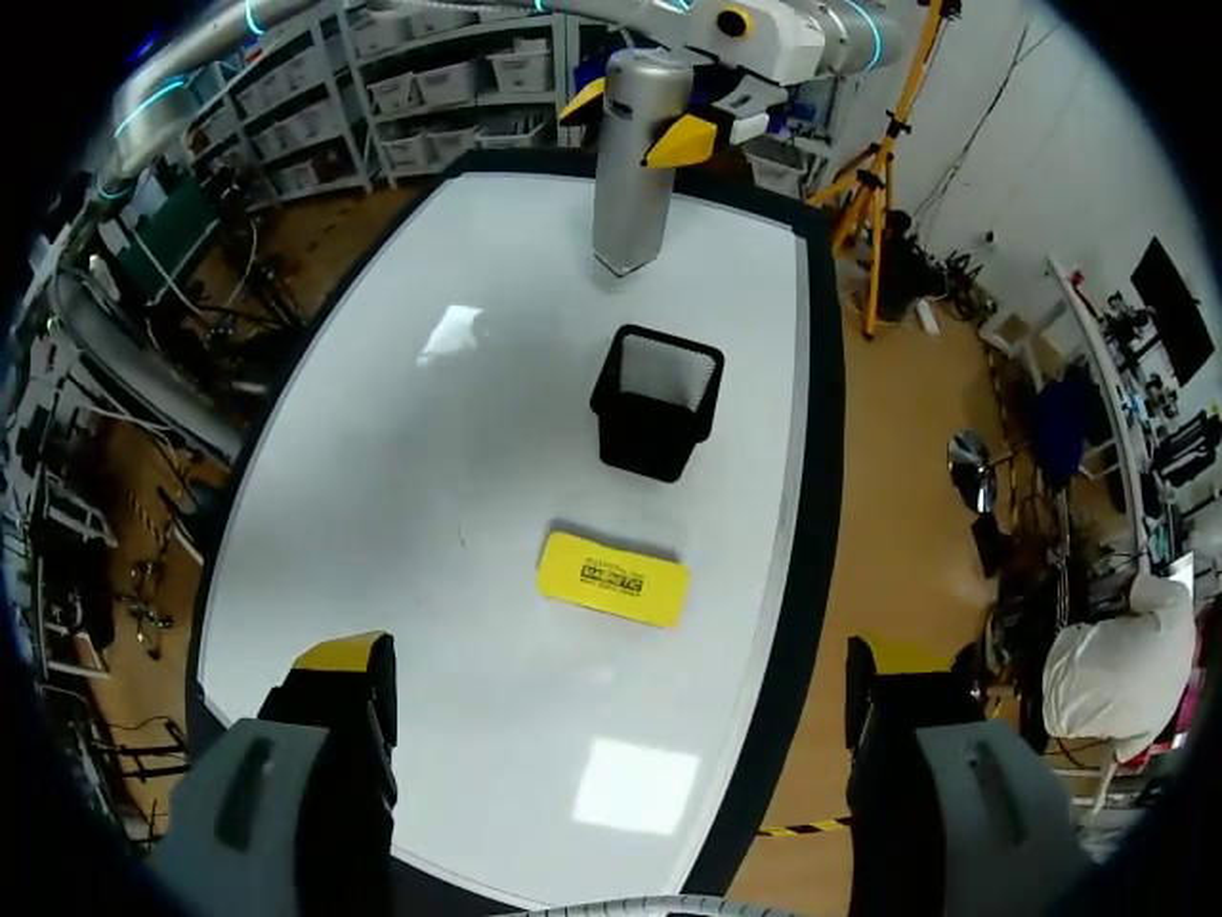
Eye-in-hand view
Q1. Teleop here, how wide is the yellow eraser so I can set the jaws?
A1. 0.045 meters

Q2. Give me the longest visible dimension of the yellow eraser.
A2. 0.109 meters

